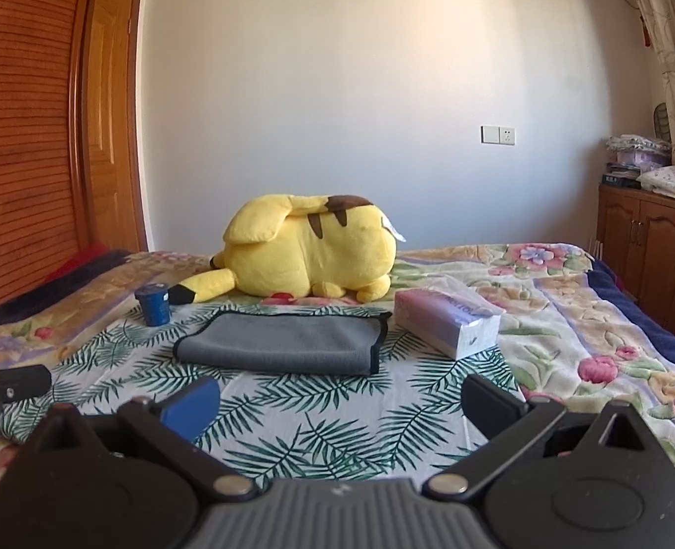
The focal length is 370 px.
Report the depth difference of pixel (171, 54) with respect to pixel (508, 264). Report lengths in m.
0.73

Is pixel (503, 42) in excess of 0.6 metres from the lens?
Yes.

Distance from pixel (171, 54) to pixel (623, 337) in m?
2.28

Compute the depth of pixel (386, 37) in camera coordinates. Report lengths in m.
1.49

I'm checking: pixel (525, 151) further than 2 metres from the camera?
No.

